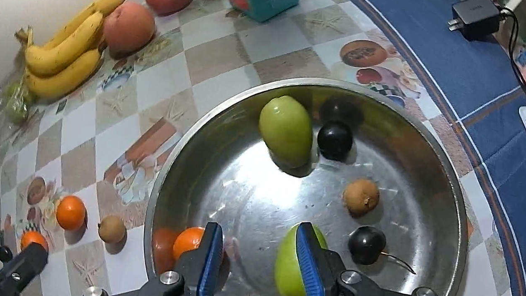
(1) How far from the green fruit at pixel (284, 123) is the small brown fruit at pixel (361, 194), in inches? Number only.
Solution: 2.9
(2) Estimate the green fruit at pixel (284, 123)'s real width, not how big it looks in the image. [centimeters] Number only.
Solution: 3.7
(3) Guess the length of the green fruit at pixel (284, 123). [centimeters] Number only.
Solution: 5.5
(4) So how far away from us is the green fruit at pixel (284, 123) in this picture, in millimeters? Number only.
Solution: 179
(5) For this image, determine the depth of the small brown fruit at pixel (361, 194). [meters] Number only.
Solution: 0.165
